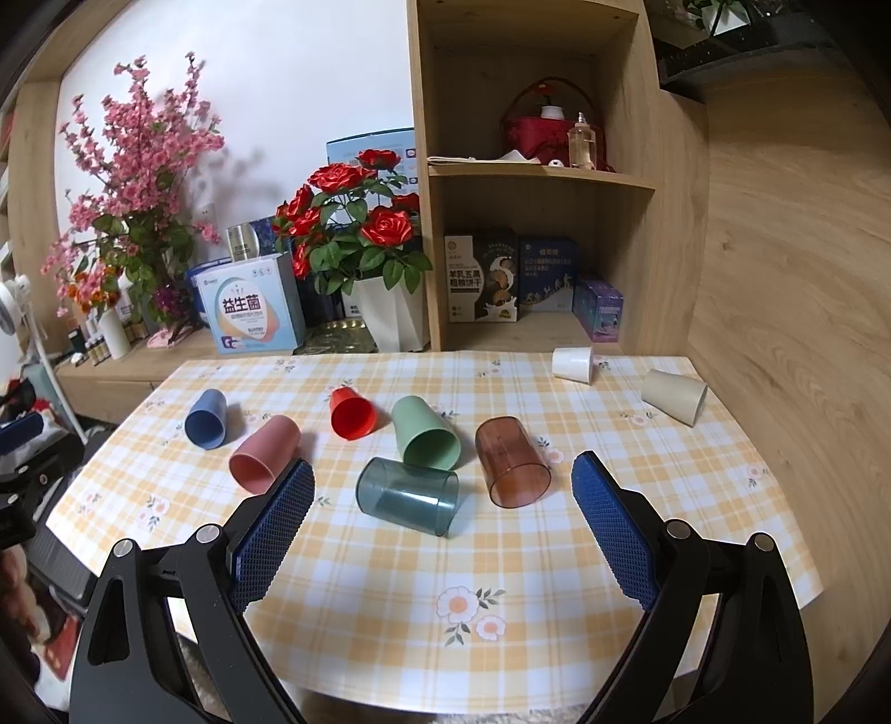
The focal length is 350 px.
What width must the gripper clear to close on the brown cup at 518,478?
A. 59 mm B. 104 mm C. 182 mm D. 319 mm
A

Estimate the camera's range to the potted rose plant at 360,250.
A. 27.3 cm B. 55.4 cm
B

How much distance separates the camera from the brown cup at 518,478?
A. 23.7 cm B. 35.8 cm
B

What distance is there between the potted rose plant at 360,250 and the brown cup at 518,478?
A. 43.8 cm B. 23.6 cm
A

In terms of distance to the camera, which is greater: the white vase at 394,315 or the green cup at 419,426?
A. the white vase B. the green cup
A

